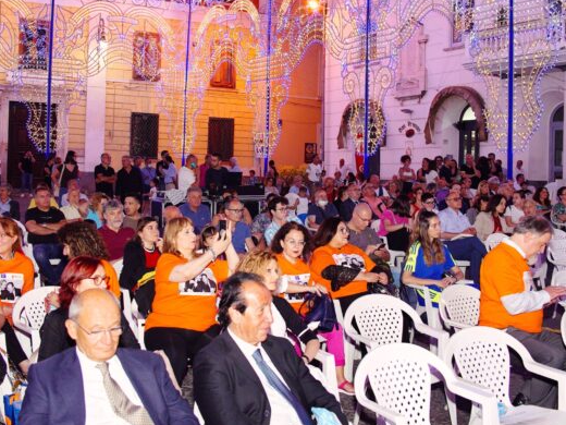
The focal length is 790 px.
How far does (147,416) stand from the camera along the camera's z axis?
310cm

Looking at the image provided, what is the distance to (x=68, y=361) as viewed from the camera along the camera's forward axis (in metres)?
3.06

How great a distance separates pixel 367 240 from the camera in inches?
287

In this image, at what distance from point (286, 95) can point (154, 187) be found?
15.1 ft

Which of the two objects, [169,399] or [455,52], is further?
[455,52]

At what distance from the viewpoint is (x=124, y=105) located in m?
26.1

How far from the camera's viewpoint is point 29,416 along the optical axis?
115 inches

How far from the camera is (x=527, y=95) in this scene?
13784 millimetres

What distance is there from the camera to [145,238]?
5937 millimetres

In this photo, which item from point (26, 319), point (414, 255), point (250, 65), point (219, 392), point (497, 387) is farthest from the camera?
point (250, 65)

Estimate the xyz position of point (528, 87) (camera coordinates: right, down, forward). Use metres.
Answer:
(4.29, -2.18, 13.89)

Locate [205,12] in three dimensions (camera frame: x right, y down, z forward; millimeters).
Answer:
(-2460, -6314, 24890)

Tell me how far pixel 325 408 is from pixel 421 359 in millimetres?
654

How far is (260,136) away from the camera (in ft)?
63.6

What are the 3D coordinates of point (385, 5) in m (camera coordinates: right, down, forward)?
(1.96, -3.94, 15.10)

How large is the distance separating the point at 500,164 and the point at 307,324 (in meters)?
11.4

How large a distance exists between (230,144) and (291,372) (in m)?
24.9

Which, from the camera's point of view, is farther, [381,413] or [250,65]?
[250,65]

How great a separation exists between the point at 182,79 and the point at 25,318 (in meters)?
19.2

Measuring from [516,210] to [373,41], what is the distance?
724cm

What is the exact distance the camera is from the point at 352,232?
284 inches

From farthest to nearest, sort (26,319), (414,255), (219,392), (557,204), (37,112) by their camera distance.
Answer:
1. (37,112)
2. (557,204)
3. (414,255)
4. (26,319)
5. (219,392)
